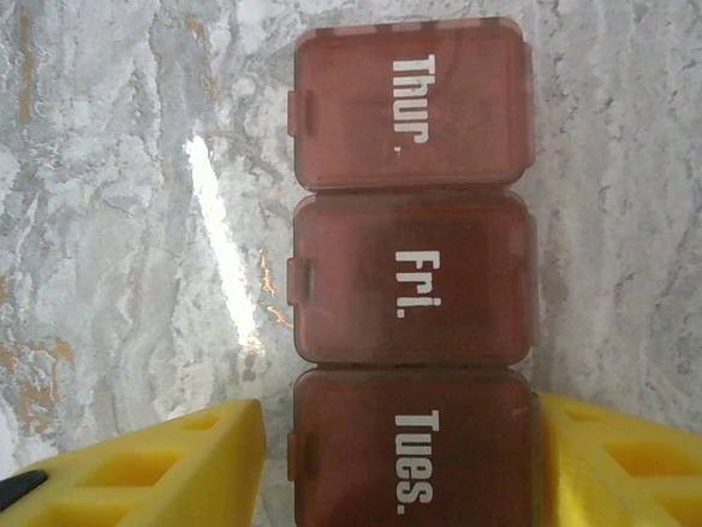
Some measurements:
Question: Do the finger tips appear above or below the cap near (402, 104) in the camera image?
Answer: below

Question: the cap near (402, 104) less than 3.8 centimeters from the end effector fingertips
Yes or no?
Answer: no

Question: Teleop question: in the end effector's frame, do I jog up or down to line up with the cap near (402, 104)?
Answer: up

